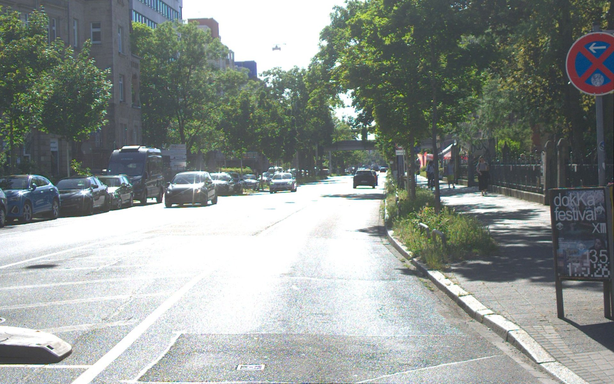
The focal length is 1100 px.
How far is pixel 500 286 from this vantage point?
13.8 meters

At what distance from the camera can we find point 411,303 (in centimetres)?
1299

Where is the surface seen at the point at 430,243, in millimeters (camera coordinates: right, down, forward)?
(2179, 949, 19026)

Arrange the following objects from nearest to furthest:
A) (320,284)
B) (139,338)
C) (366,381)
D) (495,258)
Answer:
1. (366,381)
2. (139,338)
3. (320,284)
4. (495,258)

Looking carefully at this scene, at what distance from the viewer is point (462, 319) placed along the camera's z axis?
11.8 metres

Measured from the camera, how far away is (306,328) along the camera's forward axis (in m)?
10.8

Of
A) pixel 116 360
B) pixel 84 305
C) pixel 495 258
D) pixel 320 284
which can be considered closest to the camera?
pixel 116 360

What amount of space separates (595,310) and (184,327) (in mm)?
4138

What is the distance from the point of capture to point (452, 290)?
14.3 meters

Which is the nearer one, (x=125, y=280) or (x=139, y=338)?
(x=139, y=338)

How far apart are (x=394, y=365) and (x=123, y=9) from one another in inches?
2817

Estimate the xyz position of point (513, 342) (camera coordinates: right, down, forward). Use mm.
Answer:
(1920, 1417, 10102)

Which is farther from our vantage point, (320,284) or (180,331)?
(320,284)

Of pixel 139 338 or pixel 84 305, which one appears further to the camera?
pixel 84 305

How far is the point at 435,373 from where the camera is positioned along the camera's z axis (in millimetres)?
8461

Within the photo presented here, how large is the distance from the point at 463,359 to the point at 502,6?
18.1 meters

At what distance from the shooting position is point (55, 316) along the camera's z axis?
11390 mm

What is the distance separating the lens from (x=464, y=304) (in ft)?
43.1

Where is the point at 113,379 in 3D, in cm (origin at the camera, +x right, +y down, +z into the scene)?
(-142, 140, 811)

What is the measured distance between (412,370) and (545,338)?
5.68 feet

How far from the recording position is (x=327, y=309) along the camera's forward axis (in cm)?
1218

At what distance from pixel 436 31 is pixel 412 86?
44.1 ft

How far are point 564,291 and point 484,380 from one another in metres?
4.92
